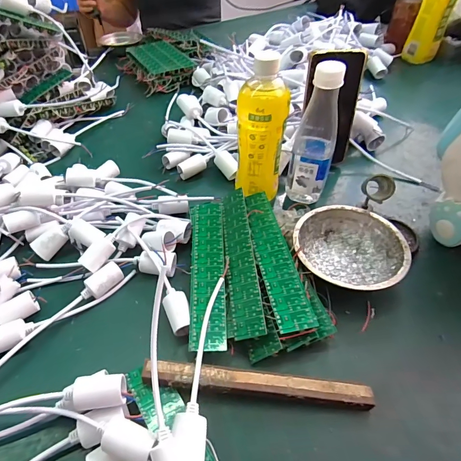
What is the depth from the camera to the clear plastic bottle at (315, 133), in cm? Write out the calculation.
Opposite edges: (332, 60), (301, 204)
Physical size parallel to the image plane ≈ 19.9 cm
Apparent size = sqrt((332 - 301)^2 + (204 - 60)^2) = 147 px
Focal length ≈ 340 px
Distance = focal length * physical size / apparent size = 340 * 19.9 / 147 = 46.0 cm
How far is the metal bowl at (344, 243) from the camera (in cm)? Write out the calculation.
Opposite edges: (293, 247), (409, 247)
Physical size parallel to the image plane ≈ 14.3 cm
Apparent size = 409 - 293 = 116 px
Distance = focal length * physical size / apparent size = 340 * 14.3 / 116 = 41.9 cm
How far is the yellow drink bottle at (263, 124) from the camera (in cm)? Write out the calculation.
Opposite edges: (270, 49), (248, 196)
Physical size parallel to the image plane ≈ 19.5 cm
Apparent size = sqrt((270 - 248)^2 + (196 - 49)^2) = 149 px
Distance = focal length * physical size / apparent size = 340 * 19.5 / 149 = 44.5 cm
